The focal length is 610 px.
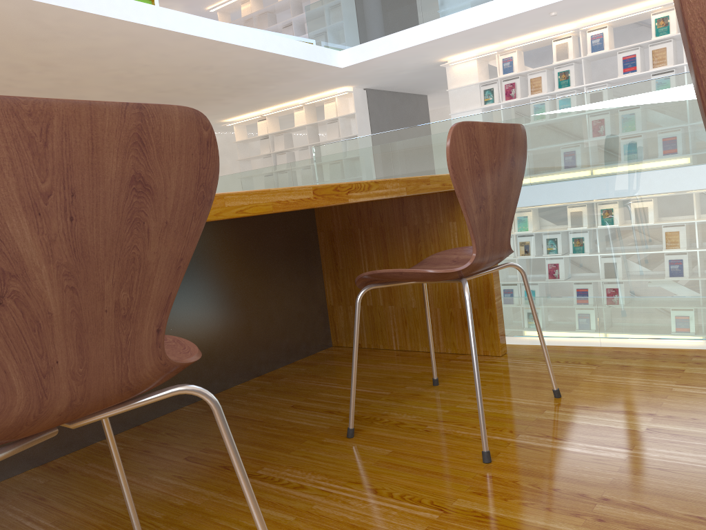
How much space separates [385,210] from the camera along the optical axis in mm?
2187

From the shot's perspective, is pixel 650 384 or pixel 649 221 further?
pixel 649 221

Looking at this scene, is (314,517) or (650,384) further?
(650,384)

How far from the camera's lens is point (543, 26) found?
7256mm

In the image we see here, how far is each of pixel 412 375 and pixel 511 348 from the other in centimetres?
40

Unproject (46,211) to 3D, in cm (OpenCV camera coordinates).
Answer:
(-29, -5, 57)

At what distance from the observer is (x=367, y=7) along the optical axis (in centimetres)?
784

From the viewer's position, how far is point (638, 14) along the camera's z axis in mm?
6896

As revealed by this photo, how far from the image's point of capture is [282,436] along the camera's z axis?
5.05 ft

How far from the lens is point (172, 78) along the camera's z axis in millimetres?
7966

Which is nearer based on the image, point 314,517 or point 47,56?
point 314,517

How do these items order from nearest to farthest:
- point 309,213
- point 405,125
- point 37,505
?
point 37,505 < point 309,213 < point 405,125

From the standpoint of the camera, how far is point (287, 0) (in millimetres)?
10040

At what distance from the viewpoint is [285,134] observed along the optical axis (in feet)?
35.1

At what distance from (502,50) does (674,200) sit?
21.9 ft

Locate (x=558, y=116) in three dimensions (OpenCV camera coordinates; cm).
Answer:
(64, -46, 191)

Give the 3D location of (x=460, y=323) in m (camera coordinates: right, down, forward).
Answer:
(0.37, 0.20, 2.07)

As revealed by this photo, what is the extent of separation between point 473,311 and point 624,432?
30.5 inches

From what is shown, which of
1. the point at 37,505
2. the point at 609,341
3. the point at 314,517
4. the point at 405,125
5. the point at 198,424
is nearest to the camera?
the point at 314,517

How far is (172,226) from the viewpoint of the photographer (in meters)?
0.70

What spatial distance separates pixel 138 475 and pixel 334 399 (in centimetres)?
59

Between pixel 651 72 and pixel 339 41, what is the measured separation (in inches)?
153

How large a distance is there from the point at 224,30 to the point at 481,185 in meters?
6.20
